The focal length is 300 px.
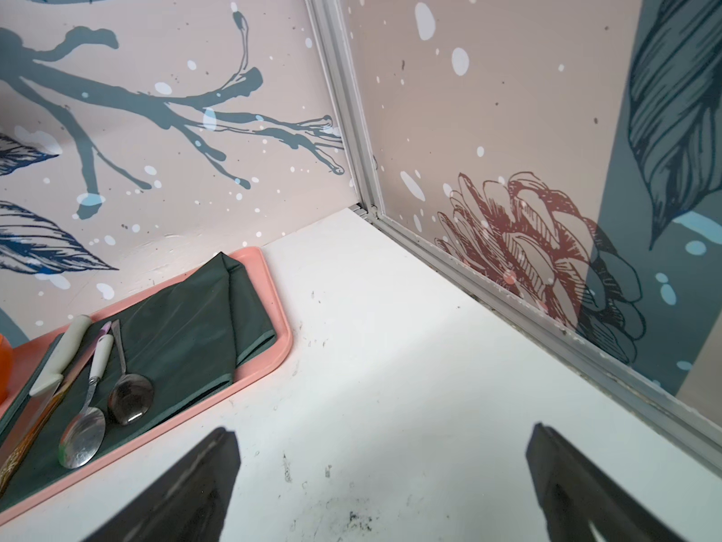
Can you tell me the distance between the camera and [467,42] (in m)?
0.276

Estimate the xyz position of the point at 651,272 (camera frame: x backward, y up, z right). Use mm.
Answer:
(-216, -1, 222)

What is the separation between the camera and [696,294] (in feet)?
0.646

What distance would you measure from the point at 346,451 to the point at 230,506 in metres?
0.087

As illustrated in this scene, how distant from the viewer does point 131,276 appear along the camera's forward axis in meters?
0.522

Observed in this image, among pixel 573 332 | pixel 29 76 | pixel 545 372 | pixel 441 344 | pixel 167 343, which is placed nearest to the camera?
pixel 545 372

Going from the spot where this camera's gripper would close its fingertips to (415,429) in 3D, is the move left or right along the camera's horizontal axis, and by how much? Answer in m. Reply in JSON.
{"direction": "right", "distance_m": 0.035}

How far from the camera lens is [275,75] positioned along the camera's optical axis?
0.512 m

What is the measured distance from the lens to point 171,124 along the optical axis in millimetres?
480

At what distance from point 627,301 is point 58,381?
58.5 cm

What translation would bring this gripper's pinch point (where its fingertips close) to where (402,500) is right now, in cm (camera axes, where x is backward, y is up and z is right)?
(-10.1, -8.8, 2.1)

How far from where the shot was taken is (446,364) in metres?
0.264

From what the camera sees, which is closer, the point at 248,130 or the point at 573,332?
the point at 573,332

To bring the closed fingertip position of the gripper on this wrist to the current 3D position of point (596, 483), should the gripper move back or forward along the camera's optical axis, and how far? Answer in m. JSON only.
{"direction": "back", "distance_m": 0.031}

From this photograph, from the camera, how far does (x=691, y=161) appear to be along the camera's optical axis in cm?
17.1

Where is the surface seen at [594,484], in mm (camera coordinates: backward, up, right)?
(-65, -45, 52)

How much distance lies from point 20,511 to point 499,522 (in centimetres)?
36.8

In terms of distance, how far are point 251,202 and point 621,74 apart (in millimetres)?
526

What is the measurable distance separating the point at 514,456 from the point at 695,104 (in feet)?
0.738

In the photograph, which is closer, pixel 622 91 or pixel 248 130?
pixel 622 91

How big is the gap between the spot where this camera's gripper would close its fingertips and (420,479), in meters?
0.138

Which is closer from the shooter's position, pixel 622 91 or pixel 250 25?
pixel 622 91

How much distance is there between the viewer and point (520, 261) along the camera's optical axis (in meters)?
0.335

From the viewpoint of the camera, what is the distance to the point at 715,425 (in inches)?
8.39

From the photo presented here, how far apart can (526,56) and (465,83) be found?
7.2cm

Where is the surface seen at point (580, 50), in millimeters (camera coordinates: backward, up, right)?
(-199, 142, 153)

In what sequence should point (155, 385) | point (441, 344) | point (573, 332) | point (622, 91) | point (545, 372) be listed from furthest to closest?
point (155, 385), point (573, 332), point (441, 344), point (545, 372), point (622, 91)
